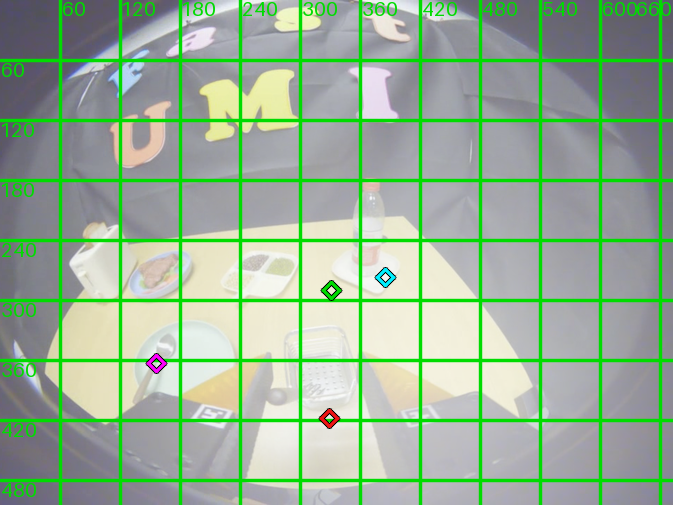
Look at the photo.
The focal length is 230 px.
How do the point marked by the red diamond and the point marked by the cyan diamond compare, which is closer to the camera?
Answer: the point marked by the red diamond
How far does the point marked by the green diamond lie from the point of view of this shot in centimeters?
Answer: about 45.2 cm
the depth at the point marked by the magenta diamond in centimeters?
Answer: about 24.8 cm
